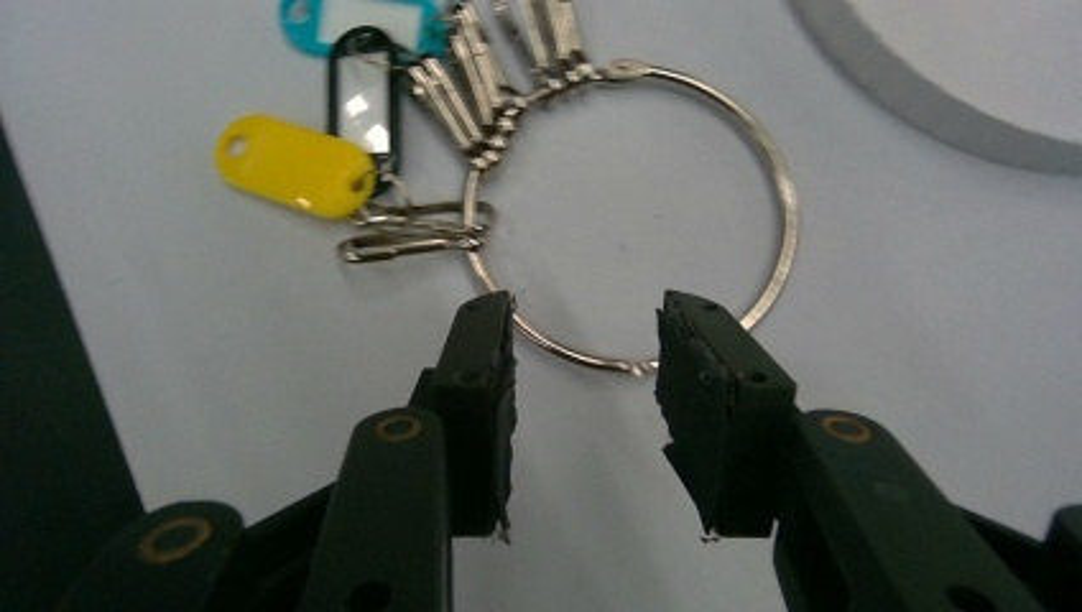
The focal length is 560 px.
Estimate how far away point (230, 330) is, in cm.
15.0
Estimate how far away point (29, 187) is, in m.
0.155
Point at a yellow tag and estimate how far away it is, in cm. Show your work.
Pixel: (284, 161)
Edges: (284, 202), (308, 129)
Size in the image = sqrt((308 - 284)^2 + (202 - 129)^2) = 77 px
True size: about 2.1 cm
Distance = focal length * true size / size in the image = 560 * 2.1 / 77 = 15.3 cm
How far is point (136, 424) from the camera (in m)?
0.146
